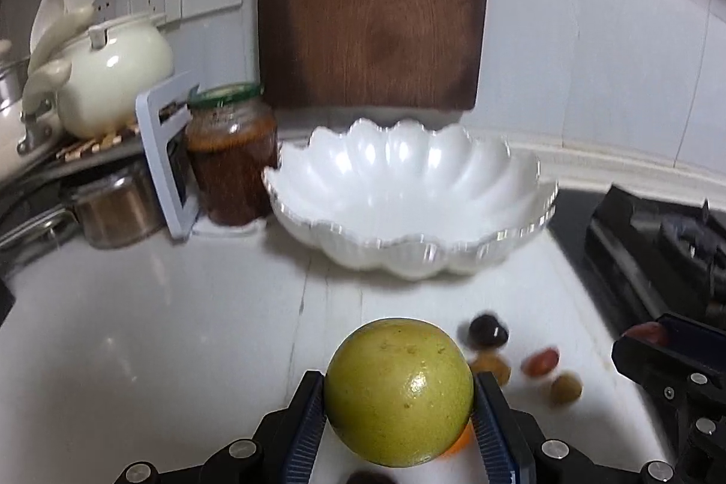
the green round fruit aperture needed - 1.7 inches
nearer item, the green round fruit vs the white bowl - The green round fruit
